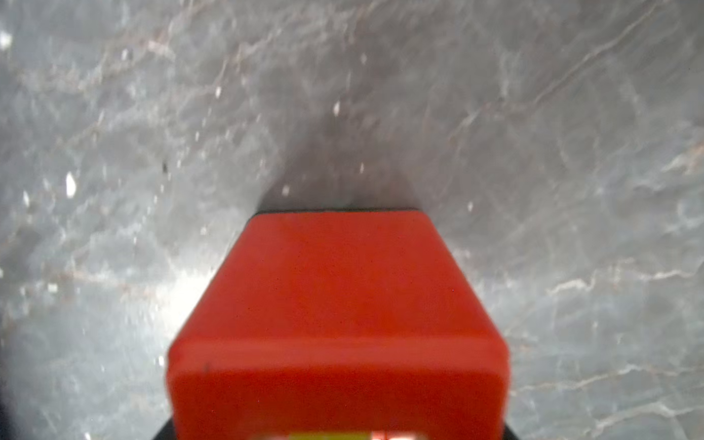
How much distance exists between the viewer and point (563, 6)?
9.9 centimetres

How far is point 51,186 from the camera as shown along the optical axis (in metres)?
0.115

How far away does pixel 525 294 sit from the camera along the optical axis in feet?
0.426

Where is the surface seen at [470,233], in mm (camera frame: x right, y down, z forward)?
(42, 4, 122)

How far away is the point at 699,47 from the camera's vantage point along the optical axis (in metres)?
0.103

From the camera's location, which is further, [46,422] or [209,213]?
[46,422]

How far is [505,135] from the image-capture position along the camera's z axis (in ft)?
0.364

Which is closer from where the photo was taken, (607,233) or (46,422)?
(607,233)

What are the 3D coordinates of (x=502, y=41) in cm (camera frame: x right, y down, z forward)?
(4.6, -5.1, 10.2)

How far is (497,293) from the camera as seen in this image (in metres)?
0.130

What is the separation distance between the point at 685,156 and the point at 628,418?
0.100m

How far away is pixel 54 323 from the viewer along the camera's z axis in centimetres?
13.3

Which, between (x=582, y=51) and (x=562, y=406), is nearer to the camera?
(x=582, y=51)

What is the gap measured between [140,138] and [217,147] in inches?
1.01

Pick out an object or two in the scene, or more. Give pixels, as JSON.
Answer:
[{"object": "red tape dispenser", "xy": [334, 300]}]

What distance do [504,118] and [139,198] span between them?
4.95 inches

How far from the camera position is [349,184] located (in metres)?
0.116

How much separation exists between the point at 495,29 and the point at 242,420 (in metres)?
0.112
